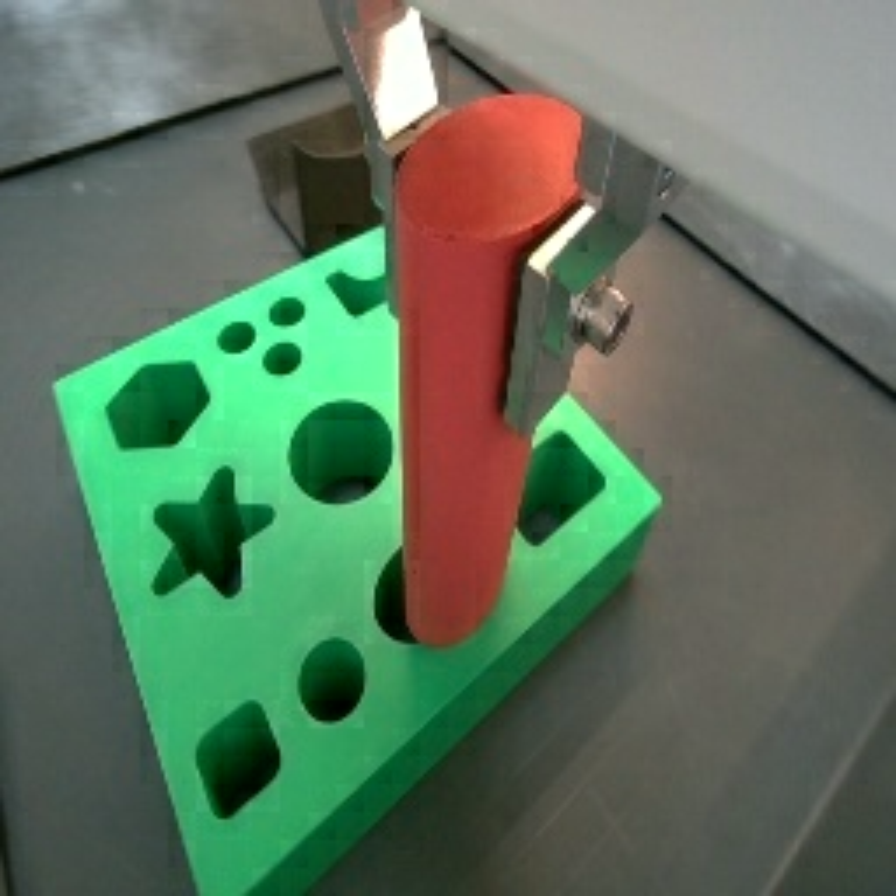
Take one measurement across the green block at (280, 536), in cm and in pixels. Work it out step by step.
True size: about 24.6 cm
Endpoints: (107, 357), (468, 729)
Size in pixels = sqrt((468 - 107)^2 + (729 - 357)^2) = 518 px
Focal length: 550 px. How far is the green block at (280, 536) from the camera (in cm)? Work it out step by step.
Distance = focal length * true size / size in pixels = 550 * 24.6 / 518 = 26.1 cm
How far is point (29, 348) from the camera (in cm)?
38.0
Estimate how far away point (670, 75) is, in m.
0.069
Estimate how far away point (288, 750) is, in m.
0.205
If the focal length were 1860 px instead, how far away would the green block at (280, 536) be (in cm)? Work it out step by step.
Distance = focal length * true size / size in pixels = 1860 * 24.6 / 518 = 88.3 cm
